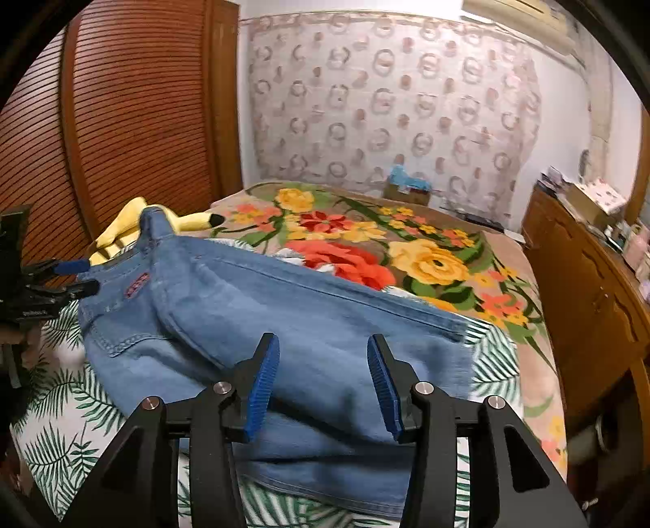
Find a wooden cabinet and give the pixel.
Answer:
(589, 284)

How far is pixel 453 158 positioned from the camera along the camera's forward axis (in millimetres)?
1491

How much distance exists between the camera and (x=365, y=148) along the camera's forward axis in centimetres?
169.2

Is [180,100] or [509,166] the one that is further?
[509,166]

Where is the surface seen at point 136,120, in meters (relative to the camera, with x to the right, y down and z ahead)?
(-0.646, -0.584, 0.603)

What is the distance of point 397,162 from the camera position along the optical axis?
1.671m

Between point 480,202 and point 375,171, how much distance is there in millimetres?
847

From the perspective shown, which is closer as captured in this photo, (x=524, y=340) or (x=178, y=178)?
(x=524, y=340)

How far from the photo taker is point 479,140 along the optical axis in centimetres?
132.4

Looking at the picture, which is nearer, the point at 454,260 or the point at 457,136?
the point at 454,260

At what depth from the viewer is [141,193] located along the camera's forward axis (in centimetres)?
75.4

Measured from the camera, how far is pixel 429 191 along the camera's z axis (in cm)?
155.0

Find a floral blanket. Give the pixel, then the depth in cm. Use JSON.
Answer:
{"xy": [366, 244], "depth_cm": 87.1}

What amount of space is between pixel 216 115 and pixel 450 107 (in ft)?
4.930

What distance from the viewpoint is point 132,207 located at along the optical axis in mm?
578

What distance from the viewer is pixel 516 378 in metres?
0.208

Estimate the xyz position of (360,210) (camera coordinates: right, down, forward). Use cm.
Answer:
(19.7, -32.4, 109.6)

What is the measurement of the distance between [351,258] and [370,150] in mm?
1307

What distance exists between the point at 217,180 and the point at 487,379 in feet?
4.310
